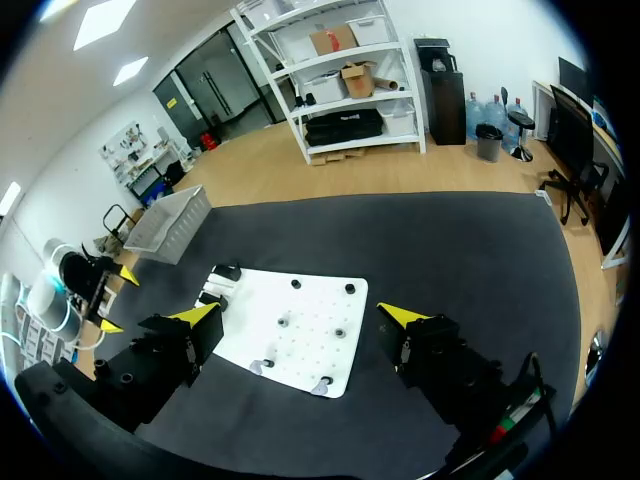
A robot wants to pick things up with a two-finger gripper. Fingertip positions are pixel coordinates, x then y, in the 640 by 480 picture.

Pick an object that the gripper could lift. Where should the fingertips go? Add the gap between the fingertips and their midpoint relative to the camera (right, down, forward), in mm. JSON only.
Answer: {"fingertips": [[307, 382], [341, 387]], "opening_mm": 41, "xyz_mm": [19, 171, 194]}

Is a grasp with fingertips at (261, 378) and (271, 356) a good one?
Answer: Yes

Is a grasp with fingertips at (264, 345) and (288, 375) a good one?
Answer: No

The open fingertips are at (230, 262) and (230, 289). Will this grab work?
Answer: Yes

